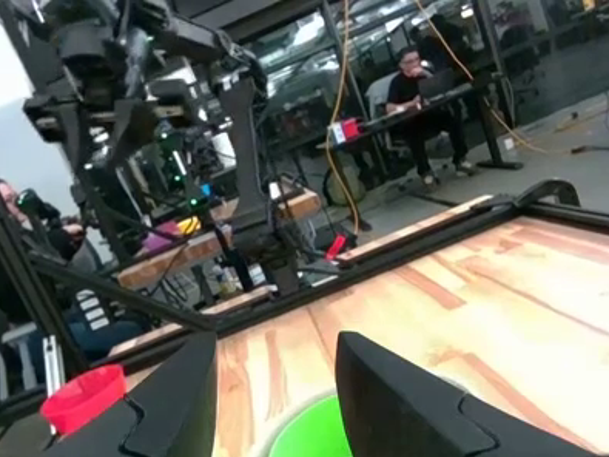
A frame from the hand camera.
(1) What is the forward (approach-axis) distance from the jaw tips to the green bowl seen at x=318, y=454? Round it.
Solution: Still 18 centimetres.
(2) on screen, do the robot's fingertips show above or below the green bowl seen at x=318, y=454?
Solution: In the 2D image, the robot's fingertips are above the green bowl seen at x=318, y=454.
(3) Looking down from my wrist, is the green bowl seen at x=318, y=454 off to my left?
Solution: no
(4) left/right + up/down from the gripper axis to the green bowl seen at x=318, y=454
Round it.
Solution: Move the gripper 4 centimetres right and 18 centimetres down.
